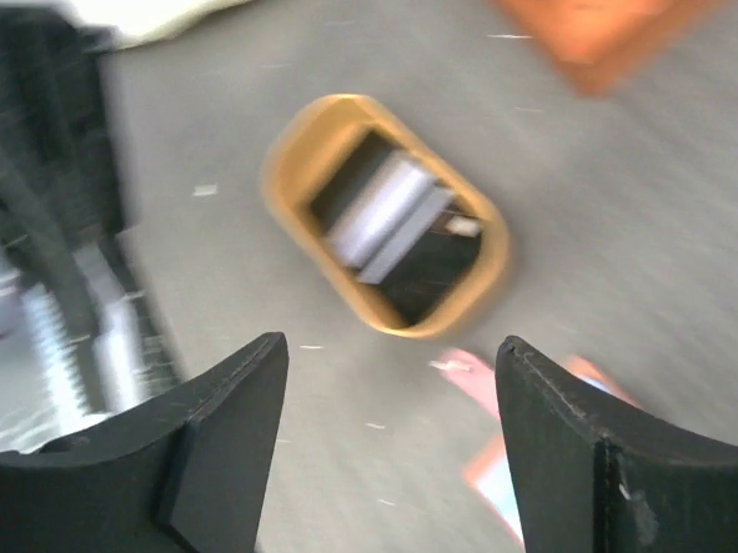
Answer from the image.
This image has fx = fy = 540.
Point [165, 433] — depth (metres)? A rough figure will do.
0.08 meters
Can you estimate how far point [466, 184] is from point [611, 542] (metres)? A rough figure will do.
0.32 meters
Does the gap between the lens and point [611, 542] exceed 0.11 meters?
No
